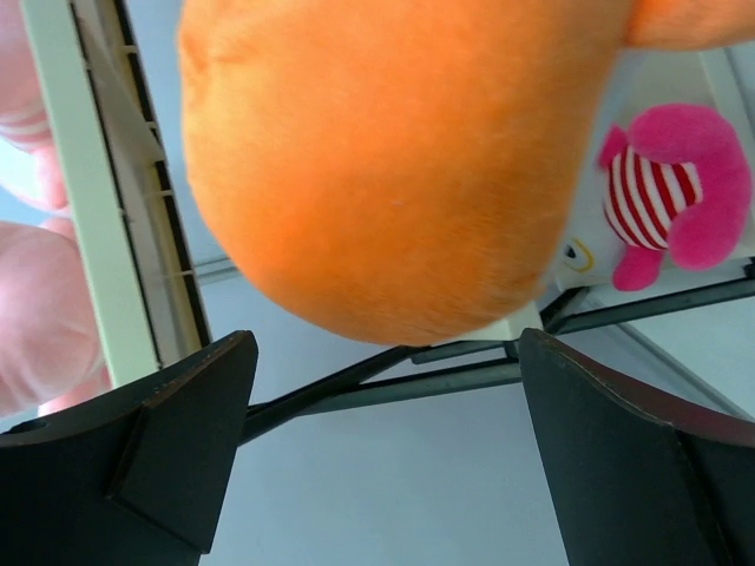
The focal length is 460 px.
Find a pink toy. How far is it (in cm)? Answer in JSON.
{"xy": [680, 176], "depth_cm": 30.1}
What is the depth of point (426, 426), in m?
0.505
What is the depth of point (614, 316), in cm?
37.8
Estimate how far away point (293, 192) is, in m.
0.092
